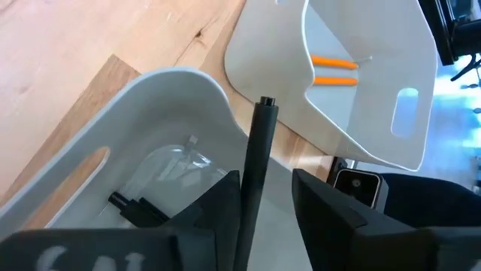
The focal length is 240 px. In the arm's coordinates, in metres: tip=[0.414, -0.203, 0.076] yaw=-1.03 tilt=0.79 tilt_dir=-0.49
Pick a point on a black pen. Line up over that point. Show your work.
Black pen: at (255, 169)
Spot straight below the gripper: (183, 168)
Gap right in the picture ≈ -0.009 m (as if seen from straight overhead; perspective puts the point's pixel right of the landing spot)
Gap up in the picture ≈ 0.006 m
Picture right, in the arm's axes = (cos(yaw), sin(yaw)) = (cos(-1.03), sin(-1.03)) = (0.515, -0.857)
Picture up, in the arm's axes = (-sin(yaw), cos(yaw)) = (0.857, 0.515)
Move = gap right · picture right + gap up · picture up = -0.009 · (0.515, -0.857) + 0.006 · (0.857, 0.515) = (0.001, 0.011) m
New position = tip + move = (0.414, -0.203) + (0.001, 0.011) = (0.415, -0.192) m
Distance to move = √(0.001² + 0.011²) = 0.011 m
Lined up to begin with (within 0.02 m)? 0.011 < 0.02, so yes
